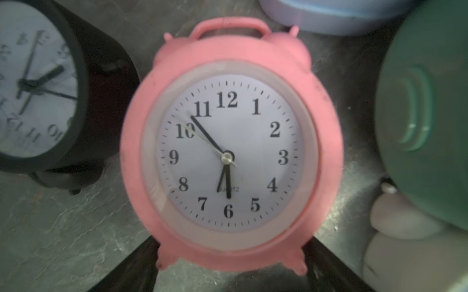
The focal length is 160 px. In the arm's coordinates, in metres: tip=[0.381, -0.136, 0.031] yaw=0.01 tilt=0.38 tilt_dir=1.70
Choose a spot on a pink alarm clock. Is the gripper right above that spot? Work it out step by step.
Pink alarm clock: pixel (231, 144)
Going straight down, the gripper lands at: (232, 240)
Offset right in the image ~ 0.000 m
Offset up in the image ~ 0.053 m
Image right, in the arm's axes = (cos(yaw), sin(yaw)) = (cos(0.01), sin(0.01)) = (1.000, 0.010)
Image up, in the arm's axes = (-sin(yaw), cos(yaw)) = (-0.010, 1.000)
Move = offset right * image right + offset up * image up = 0.000 * (1.000, 0.010) + 0.053 * (-0.010, 1.000) = (-0.001, 0.053) m
New position = tip + move = (0.381, -0.136) + (-0.001, 0.053) = (0.380, -0.083) m
Distance to move = sqrt((-0.001)**2 + 0.053**2) = 0.053 m
Lined up (within 0.02 m)? 0.053 >= 0.02, so no
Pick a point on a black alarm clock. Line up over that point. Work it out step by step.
Black alarm clock: pixel (70, 80)
Going straight down, the gripper lands at: (232, 240)
Offset right in the image ~ -0.091 m
Offset up in the image ~ 0.086 m
Image right, in the arm's axes = (cos(yaw), sin(yaw)) = (cos(0.01), sin(0.01)) = (1.000, 0.010)
Image up, in the arm's axes = (-sin(yaw), cos(yaw)) = (-0.010, 1.000)
Move = offset right * image right + offset up * image up = -0.091 * (1.000, 0.010) + 0.086 * (-0.010, 1.000) = (-0.092, 0.085) m
New position = tip + move = (0.381, -0.136) + (-0.092, 0.085) = (0.289, -0.051) m
Distance to move = sqrt((-0.092)**2 + 0.085**2) = 0.125 m
Lined up before the move (within 0.02 m)? 0.125 >= 0.02, so no
